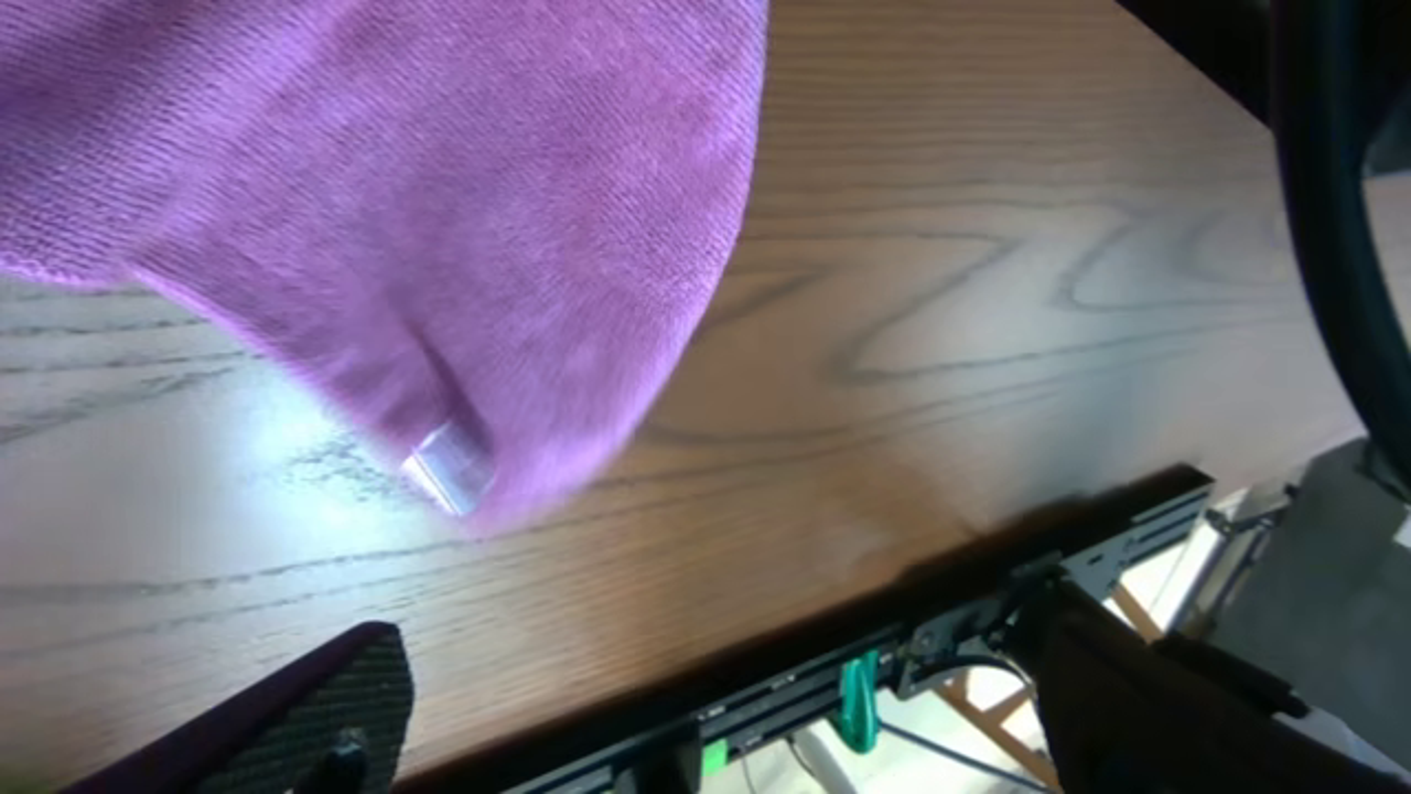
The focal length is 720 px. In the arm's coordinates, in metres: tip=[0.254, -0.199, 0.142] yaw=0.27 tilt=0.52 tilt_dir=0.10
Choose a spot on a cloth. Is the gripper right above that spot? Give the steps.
Cloth: at (424, 184)
Spot straight below the gripper: (454, 276)
Offset right in the picture ≈ -0.004 m
Offset up in the picture ≈ 0.027 m
Picture right, in the arm's axes = (cos(yaw), sin(yaw)) = (cos(0.27), sin(0.27)) = (0.964, 0.267)
Picture up, in the arm's axes = (-sin(yaw), cos(yaw)) = (-0.267, 0.964)
Move = offset right * picture right + offset up * picture up = -0.004 * (0.964, 0.267) + 0.027 * (-0.267, 0.964) = (-0.011, 0.025) m
New position = tip + move = (0.254, -0.199) + (-0.011, 0.025) = (0.243, -0.174) m
Distance to move = sqrt((-0.011)^2 + 0.025^2) = 0.027 m
Lined up (within 0.02 m)? 0.027 >= 0.02, so no
